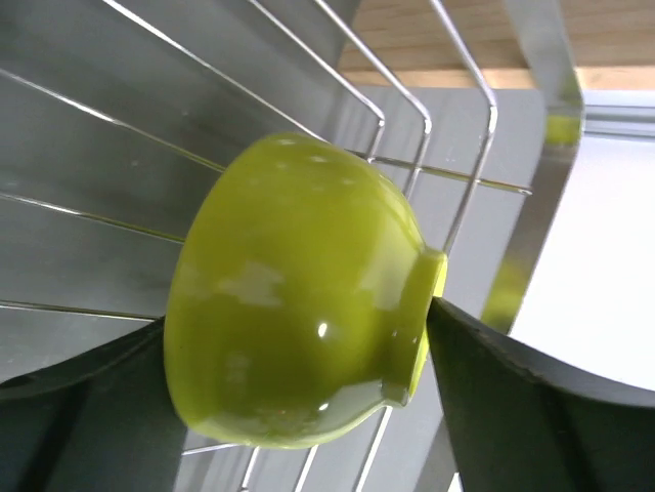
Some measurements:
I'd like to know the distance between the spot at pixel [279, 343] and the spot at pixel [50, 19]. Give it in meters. Approximately 0.121 m.
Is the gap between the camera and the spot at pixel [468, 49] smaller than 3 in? No.
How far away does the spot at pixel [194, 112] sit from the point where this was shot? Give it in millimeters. Approximately 161 mm.
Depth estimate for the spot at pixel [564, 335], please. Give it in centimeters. Approximately 48.8 cm.
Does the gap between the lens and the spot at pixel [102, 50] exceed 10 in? No.
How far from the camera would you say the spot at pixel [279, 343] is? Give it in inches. Approximately 3.6 in.
